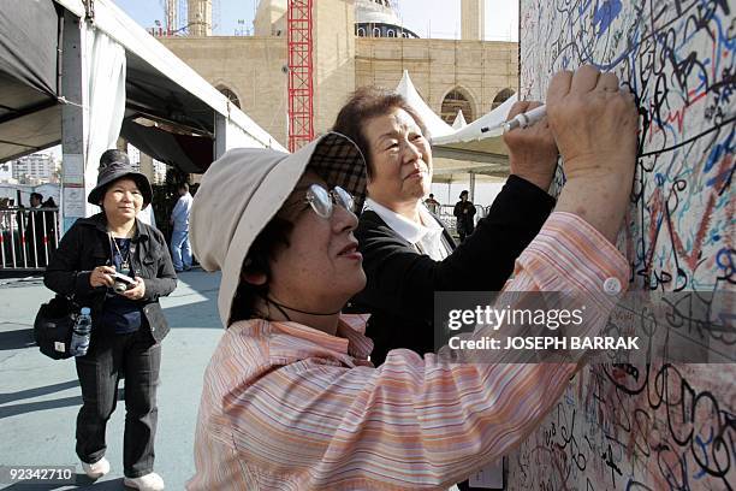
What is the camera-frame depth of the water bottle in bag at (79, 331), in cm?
303.4
